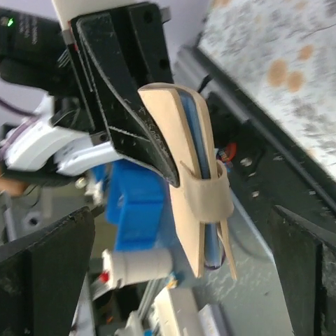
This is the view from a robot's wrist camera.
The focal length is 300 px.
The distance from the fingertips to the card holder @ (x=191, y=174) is 1.8 centimeters.
